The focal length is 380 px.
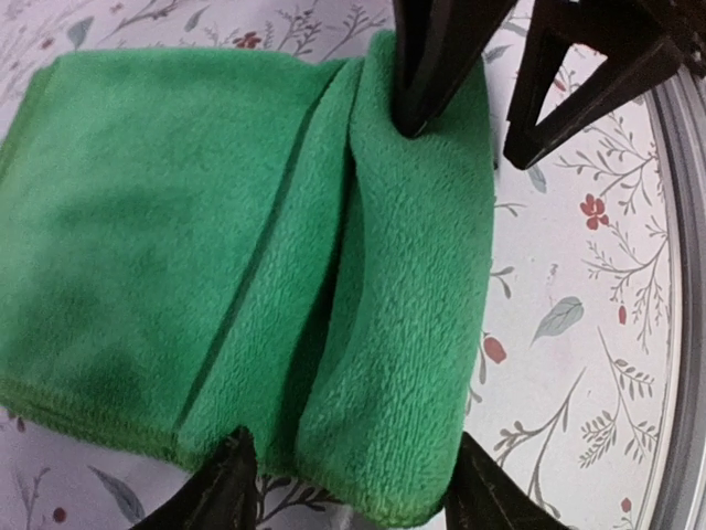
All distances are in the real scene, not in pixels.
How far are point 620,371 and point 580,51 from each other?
19.8cm

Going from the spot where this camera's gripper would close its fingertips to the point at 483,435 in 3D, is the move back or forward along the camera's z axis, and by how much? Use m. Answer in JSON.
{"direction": "forward", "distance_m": 0.023}

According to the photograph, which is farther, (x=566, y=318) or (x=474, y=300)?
(x=566, y=318)

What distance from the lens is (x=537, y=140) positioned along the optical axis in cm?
11.9

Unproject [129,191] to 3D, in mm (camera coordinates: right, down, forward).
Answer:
(-76, -24, 114)

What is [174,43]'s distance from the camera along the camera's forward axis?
0.15m

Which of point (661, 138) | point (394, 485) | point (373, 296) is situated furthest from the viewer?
point (661, 138)

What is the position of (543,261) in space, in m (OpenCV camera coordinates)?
(0.078, 0.001, 0.139)

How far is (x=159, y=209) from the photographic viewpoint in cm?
11.4

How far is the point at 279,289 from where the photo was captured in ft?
0.34

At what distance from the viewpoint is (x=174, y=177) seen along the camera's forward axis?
0.12m

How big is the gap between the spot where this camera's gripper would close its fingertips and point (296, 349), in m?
0.03

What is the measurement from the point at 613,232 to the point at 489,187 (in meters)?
0.09

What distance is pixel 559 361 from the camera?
0.13m

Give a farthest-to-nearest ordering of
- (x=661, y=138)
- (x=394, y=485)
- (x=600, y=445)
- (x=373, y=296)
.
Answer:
(x=661, y=138)
(x=600, y=445)
(x=373, y=296)
(x=394, y=485)

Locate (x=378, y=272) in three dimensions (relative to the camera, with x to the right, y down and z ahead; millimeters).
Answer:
(7, 3, 94)

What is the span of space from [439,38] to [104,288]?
0.12 m

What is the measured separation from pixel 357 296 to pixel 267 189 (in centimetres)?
4.9

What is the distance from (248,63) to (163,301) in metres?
0.10

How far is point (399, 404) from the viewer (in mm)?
79

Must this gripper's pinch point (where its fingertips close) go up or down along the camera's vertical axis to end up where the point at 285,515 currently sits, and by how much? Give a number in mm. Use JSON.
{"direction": "down", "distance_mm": 32}

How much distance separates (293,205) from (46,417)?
111mm

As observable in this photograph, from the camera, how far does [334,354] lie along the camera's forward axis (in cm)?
10.0

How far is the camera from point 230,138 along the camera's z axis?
0.12 m

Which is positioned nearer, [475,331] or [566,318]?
[475,331]

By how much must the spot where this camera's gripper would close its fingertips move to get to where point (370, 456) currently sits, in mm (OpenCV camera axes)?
(4, -9, -19)

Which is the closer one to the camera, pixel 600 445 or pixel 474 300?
pixel 474 300
